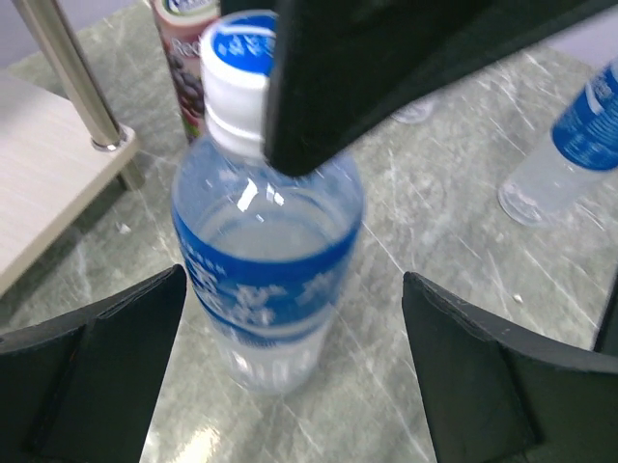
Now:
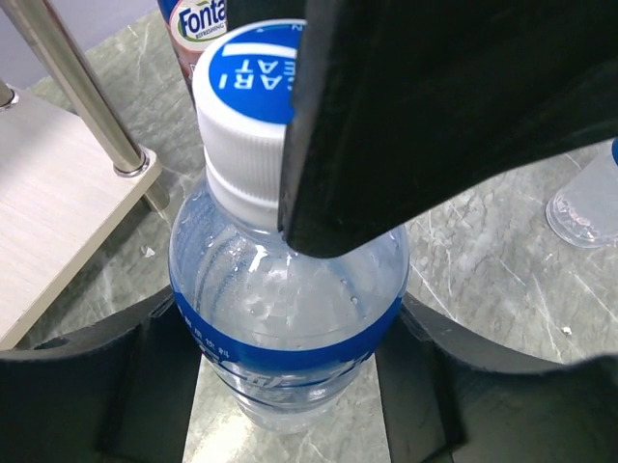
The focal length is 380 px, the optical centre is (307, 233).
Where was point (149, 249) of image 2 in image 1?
[124, 226]
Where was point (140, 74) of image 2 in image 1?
[116, 63]
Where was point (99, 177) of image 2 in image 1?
[77, 150]
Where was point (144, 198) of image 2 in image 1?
[120, 176]
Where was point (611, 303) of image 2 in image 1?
[555, 274]
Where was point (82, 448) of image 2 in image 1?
on the gripper
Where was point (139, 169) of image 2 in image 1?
[117, 144]
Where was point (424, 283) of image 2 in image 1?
[390, 257]
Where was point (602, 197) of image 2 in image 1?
[544, 176]
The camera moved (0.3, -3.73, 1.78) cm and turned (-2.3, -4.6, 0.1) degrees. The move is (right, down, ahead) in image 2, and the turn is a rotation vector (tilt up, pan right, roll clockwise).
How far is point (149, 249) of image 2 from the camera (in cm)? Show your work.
In image 1: (124, 226)
Lens distortion: small
With the camera's turn undone = (124, 226) rotated by (2.3, 4.6, -0.1) degrees = (160, 211)
Disparity in y = 211 - 249 = -38 px
Pixels from centre = 211 - 233 = -22 px
Depth = (focal length * move down - pixels from centre * move ahead) / disparity = (380 * (-3.73) - (-22) * 1.78) / (-38) = (-1417.4 - (-39.16)) / (-38) = -1378.24 / (-38) = 36.3 cm
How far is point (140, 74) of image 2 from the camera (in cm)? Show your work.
In image 1: (116, 63)
Lens distortion: small
With the camera's turn undone = (116, 63) rotated by (2.3, 4.6, -0.1) degrees = (149, 51)
Disparity in y = 51 - 74 = -23 px
Pixels from centre = 51 - 233 = -182 px
Depth = (focal length * move down - pixels from centre * move ahead) / disparity = (380 * (-3.73) - (-182) * 1.78) / (-23) = (-1417.4 - (-323.96)) / (-23) = -1093.44 / (-23) = 47.5 cm
